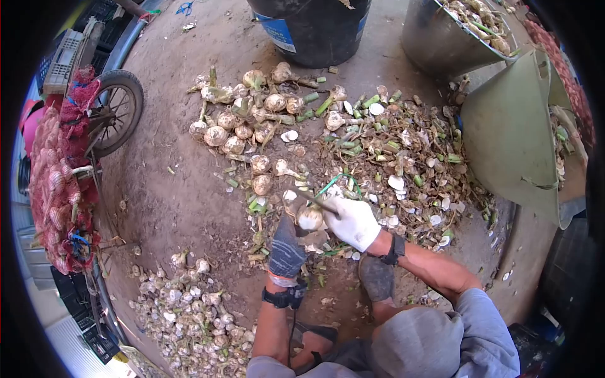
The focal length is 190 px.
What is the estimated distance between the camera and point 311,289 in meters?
0.56

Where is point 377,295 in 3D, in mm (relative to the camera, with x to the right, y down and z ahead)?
(200, 284, 465)

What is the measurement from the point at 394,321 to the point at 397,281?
44.0 centimetres

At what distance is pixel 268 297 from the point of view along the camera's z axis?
13.14 inches

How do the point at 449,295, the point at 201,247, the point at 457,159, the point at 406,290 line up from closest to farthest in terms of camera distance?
the point at 449,295, the point at 457,159, the point at 406,290, the point at 201,247

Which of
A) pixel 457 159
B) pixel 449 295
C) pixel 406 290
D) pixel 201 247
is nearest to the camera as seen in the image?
pixel 449 295

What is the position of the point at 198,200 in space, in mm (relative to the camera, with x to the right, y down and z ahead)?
(-354, 21, 570)

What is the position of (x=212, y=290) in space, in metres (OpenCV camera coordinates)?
(-0.363, 0.371, 0.618)

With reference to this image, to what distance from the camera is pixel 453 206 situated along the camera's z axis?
47.2 cm

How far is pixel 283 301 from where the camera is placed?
33.8 cm

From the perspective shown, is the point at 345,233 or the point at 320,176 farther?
the point at 320,176

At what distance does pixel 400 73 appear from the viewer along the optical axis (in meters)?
0.45

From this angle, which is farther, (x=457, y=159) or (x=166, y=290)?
(x=166, y=290)

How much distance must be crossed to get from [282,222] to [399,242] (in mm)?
225

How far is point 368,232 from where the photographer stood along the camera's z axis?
32.9 cm

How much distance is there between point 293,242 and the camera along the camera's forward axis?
340 mm

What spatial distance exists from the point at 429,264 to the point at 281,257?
27.9cm

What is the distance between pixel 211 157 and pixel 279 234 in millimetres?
361

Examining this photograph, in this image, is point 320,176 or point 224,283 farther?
point 224,283

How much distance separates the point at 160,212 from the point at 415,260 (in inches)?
32.84

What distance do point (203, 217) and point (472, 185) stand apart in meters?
0.90

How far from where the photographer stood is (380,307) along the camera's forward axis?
44.2 cm

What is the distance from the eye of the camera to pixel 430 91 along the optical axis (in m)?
0.45
